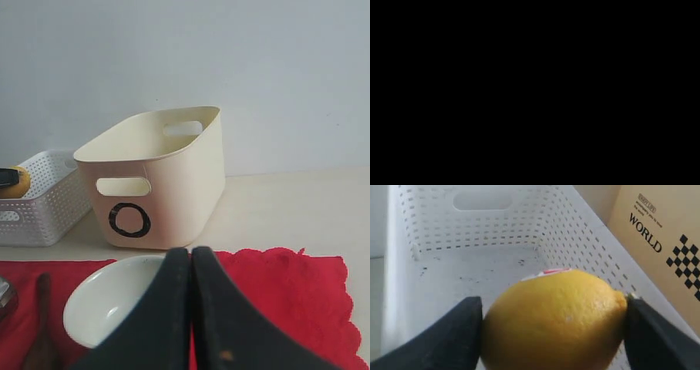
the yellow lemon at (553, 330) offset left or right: Left: 0.002 m
